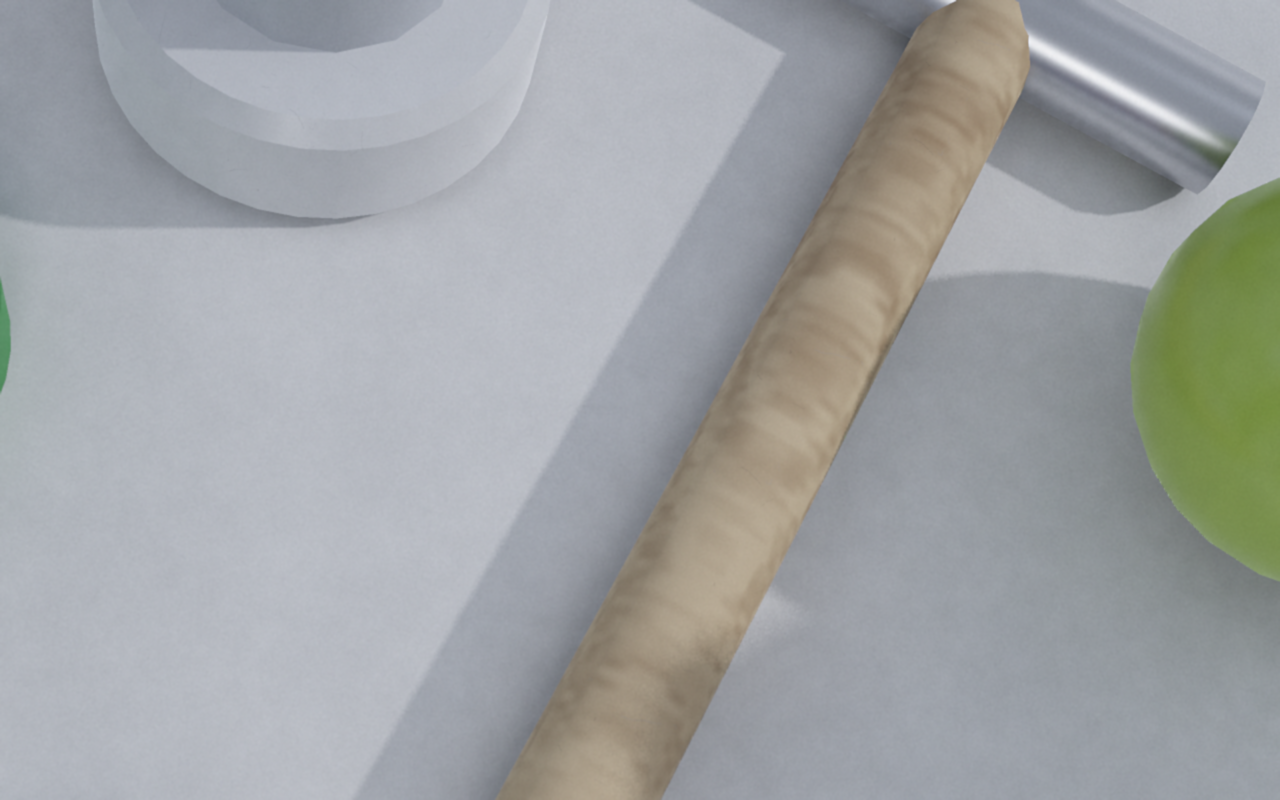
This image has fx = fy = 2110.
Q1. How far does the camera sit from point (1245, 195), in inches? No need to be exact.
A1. 15

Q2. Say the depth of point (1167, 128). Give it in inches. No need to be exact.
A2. 17

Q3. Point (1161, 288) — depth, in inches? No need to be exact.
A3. 15

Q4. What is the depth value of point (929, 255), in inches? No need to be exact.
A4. 16

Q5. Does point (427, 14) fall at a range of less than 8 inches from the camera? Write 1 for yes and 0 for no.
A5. 0

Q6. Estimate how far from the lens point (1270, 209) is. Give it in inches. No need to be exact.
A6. 15

